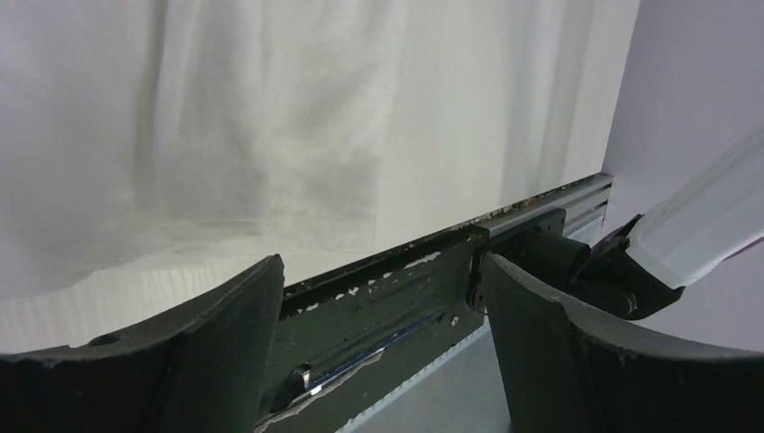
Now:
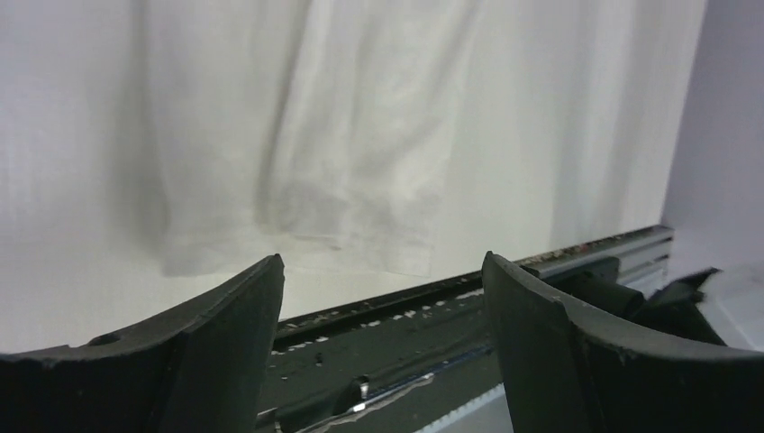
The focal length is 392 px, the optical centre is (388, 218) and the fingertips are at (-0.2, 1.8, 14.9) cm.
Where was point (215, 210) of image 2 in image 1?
[78, 193]
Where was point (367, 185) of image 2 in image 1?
[289, 148]
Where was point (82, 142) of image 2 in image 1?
out of view
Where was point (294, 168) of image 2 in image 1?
[185, 132]
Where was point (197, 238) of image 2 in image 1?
[52, 235]
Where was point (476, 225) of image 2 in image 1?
[423, 184]
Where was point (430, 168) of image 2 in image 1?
[368, 124]
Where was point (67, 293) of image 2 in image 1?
out of view
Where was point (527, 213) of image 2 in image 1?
[477, 166]
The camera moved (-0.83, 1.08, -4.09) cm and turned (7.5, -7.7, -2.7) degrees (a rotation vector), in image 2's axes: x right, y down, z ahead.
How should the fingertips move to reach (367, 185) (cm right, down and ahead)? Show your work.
Same point in image 1: (289, 148)
Lens distortion: small
With the camera's turn undone = (289, 148) rotated by (-7.5, 7.7, 2.7) degrees = (347, 198)
Parallax in x = 347 − 367 = -20 px
Pixels from centre = 347 − 388 = -41 px
Depth = (focal length × move right − pixels from centre × move ahead) / parallax = (392 × (-0.83) − (-41) × (-4.09)) / (-20) = (-325.36 − 167.69) / (-20) = -493.05 / (-20) = 24.7 cm
Right of the camera = (x − centre x) × depth / focal length = (367 − 388) × 24.7 / 392 = -1.3 cm
Down from the camera = (y − centre y) × depth / focal length = (185 − 218) × 24.7 / 392 = -2.1 cm
From the fingertips = (right, down, depth) − fingertips = (-1.3, -2.1, 24.7) − (-0.2, 1.8, 14.9) = (-1.1, -3.9, 9.8) cm
Would closing now pinch that exact spot? no
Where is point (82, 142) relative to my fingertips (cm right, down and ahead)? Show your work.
Same point in image 1: out of view, so can't triangulate
Depth ≈ 16.0 cm
Right of the camera ≈ -12.7 cm
Down from the camera ≈ -3.1 cm
From the fingertips = (right, down, depth) − fingertips = (-12.7, -3.1, 16.0) − (-0.2, 1.8, 14.9) = (-12.5, -4.9, 1.1) cm
Would closing now pinch that exact spot? no
